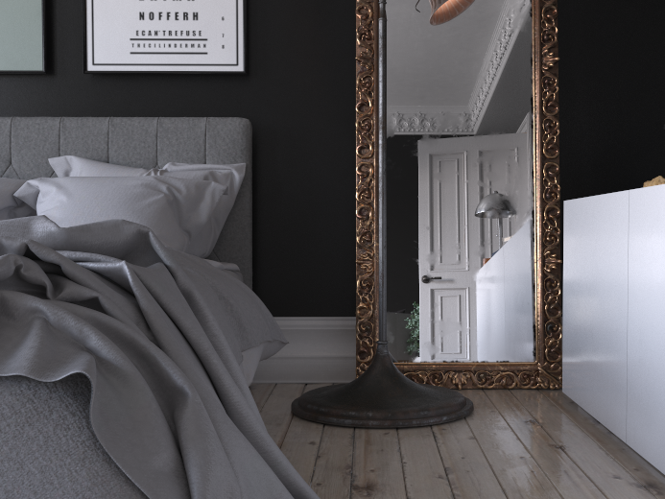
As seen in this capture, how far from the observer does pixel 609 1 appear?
416 cm

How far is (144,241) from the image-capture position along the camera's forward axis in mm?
2073

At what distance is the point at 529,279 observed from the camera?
4036mm

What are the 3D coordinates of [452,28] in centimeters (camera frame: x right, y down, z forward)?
(58, -108, 413)

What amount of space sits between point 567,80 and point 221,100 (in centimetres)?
172

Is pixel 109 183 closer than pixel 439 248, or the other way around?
pixel 109 183

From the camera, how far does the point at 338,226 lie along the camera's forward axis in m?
4.24

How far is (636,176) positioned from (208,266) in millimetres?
2239

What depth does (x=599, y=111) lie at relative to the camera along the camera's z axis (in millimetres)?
4175

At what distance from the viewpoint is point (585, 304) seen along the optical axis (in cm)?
328

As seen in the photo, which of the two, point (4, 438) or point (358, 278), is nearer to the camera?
point (4, 438)

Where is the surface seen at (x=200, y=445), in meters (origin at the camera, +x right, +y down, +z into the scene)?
(-0.24, 0.36, 1.56)

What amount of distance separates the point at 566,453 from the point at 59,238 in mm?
1801

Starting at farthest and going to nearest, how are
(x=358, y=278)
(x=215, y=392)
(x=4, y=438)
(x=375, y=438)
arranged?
(x=358, y=278)
(x=375, y=438)
(x=215, y=392)
(x=4, y=438)

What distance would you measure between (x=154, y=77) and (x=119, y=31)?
27 centimetres

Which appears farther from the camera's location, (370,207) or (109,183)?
(370,207)

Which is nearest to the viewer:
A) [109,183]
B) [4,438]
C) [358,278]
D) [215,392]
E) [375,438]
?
[4,438]

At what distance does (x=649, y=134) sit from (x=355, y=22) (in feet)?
5.12

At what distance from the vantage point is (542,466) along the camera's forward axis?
2656 mm

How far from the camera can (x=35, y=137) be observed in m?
4.12

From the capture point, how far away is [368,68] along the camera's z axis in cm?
411

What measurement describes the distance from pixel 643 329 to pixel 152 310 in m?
1.55

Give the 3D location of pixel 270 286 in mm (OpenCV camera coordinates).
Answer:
(-309, 184, 4258)
